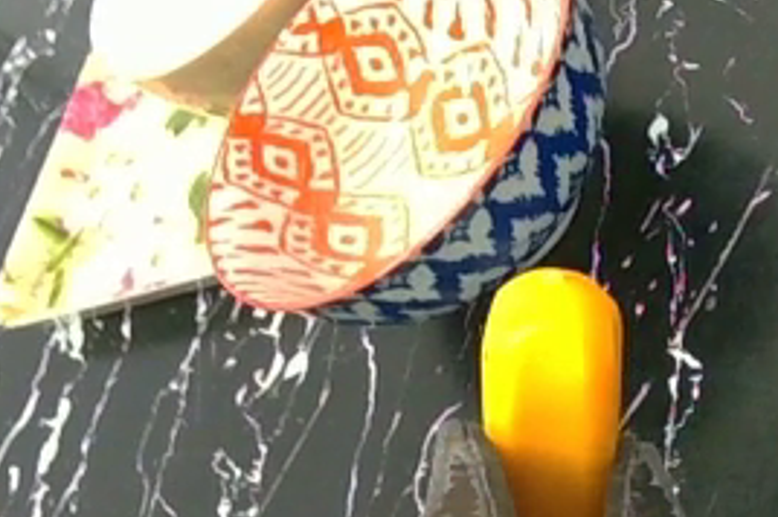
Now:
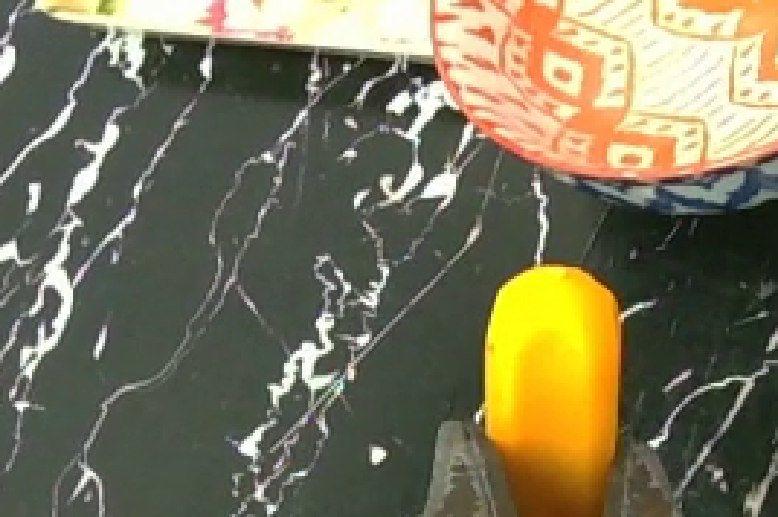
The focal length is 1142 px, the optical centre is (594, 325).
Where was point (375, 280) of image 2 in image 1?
[257, 459]
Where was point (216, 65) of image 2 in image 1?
[133, 325]
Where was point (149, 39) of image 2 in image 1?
[85, 321]
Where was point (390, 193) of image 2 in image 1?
[262, 383]
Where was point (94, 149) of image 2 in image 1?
[53, 424]
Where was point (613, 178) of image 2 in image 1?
[325, 303]
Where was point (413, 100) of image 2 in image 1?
hidden
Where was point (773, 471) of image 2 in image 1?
out of view
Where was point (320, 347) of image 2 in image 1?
out of view
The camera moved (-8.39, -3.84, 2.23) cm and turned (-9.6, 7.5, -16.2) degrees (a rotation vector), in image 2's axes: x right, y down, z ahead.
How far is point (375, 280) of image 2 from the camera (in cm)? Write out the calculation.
In image 1: (257, 459)
Lens distortion: small
Corrected for the turn = (257, 459) rotated by (9.6, -7.5, 16.2) degrees = (90, 145)
Parallax in x = 90 − 375 = -285 px
Pixels from centre = 90 − 594 = -504 px
Depth = (focal length × move right − pixels from centre × move ahead) / parallax = (1142 × (-8.39) − (-504) × 2.23) / (-285) = (-9581.38 − (-1123.92)) / (-285) = -8457.46 / (-285) = 29.7 cm
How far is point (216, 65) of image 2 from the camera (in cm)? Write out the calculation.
In image 1: (133, 325)
Lens distortion: small
Corrected for the turn = (133, 325) rotated by (9.6, -7.5, 16.2) degrees = (-15, -36)
Parallax in x = -15 − 216 = -231 px
Pixels from centre = -15 − 594 = -609 px
Depth = (focal length × move right − pixels from centre × move ahead) / parallax = (1142 × (-8.39) − (-609) × 2.23) / (-231) = (-9581.38 − (-1358.07)) / (-231) = -8223.31 / (-231) = 35.6 cm
